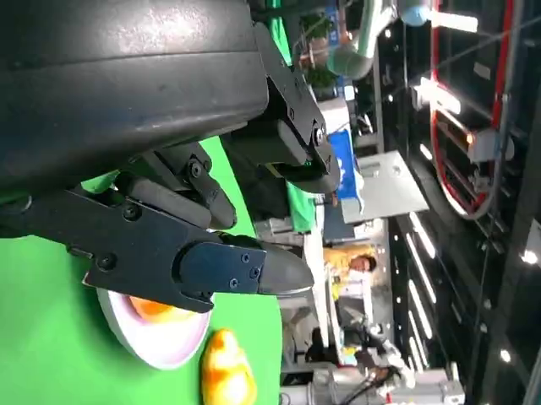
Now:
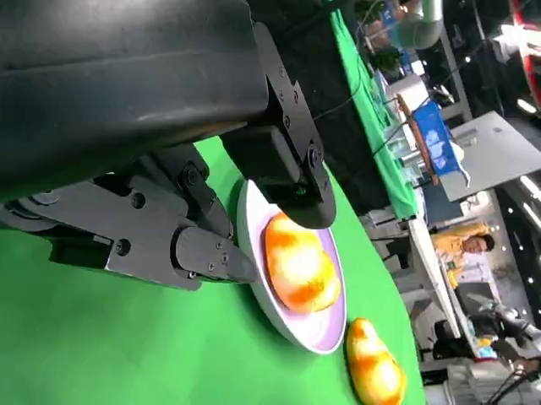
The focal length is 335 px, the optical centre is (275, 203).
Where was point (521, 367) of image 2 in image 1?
[373, 375]
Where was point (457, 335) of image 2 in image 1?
[326, 344]
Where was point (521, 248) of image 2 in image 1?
[397, 272]
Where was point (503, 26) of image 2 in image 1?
[422, 78]
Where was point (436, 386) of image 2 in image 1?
[301, 386]
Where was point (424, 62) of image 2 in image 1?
[356, 89]
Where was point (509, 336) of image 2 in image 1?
[371, 346]
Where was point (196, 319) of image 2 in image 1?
[8, 327]
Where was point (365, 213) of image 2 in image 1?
[264, 220]
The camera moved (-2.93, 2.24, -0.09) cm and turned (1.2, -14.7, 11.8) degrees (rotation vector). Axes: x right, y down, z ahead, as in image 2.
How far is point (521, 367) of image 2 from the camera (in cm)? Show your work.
Same point in image 1: (373, 375)
Lens distortion: small
With the camera's turn undone = (373, 375) rotated by (-1.2, 14.7, -11.8) degrees = (519, 371)
Parallax in y = 371 - 367 = 4 px, too small to triangulate
Depth ~ 225.4 cm
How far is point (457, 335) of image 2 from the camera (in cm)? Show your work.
Same point in image 1: (326, 344)
Lens distortion: small
With the camera's turn undone = (326, 344) rotated by (-1.2, 14.7, -11.8) degrees = (453, 341)
Parallax in y = 341 - 335 = 6 px, too small to triangulate
Depth ~ 140.7 cm
